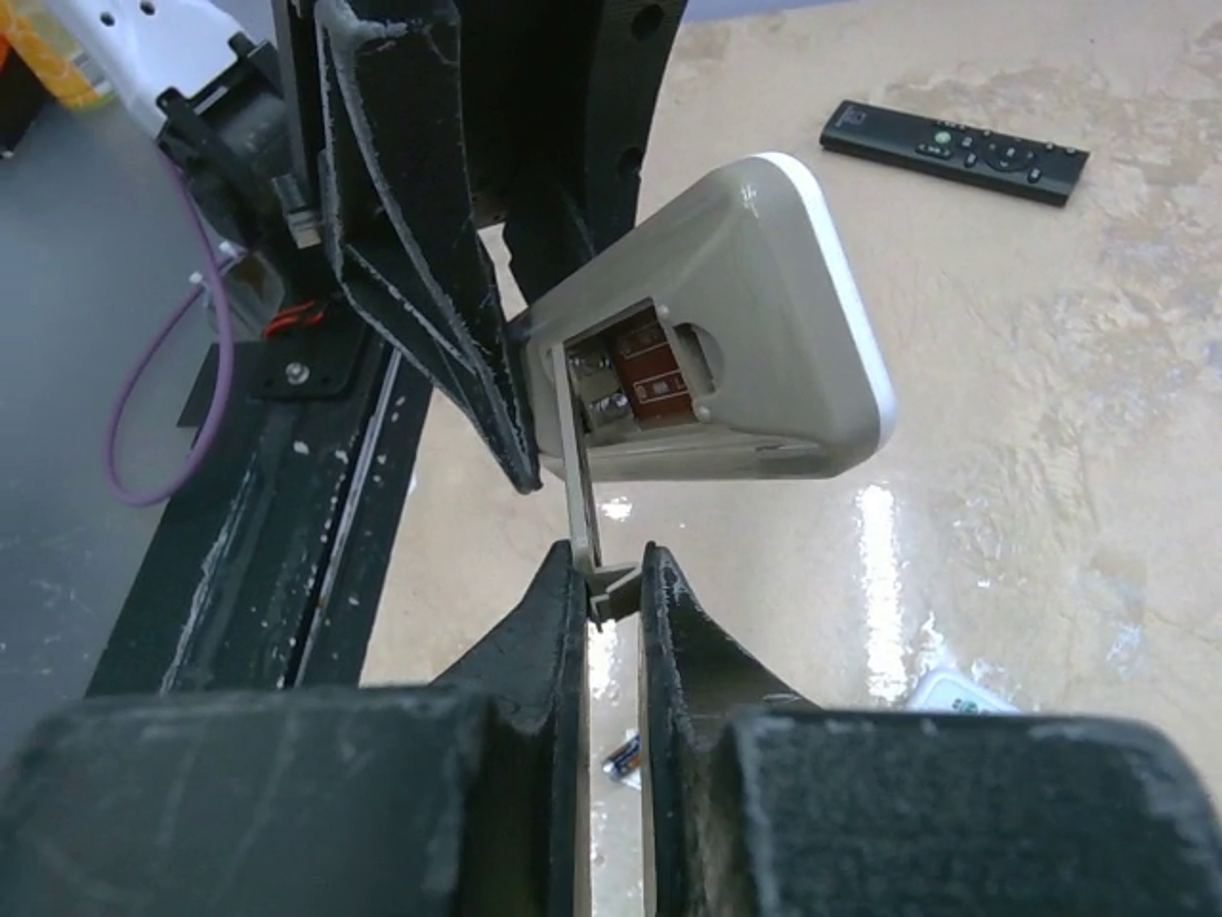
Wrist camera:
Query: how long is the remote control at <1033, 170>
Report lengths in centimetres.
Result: Approximately 15 centimetres.
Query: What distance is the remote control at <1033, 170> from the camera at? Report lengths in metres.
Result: Depth: 0.42 metres.
